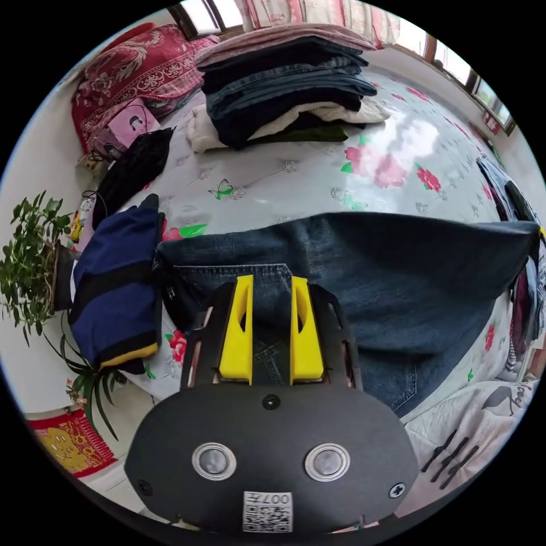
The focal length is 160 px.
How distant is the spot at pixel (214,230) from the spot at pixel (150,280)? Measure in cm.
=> roughly 15 cm
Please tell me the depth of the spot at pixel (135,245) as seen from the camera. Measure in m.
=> roughly 0.23 m
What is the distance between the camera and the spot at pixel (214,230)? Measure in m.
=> roughly 0.28 m
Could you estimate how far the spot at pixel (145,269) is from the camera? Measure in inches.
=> roughly 9 in
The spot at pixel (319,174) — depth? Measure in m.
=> roughly 0.27 m
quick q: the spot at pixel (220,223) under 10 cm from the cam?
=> no
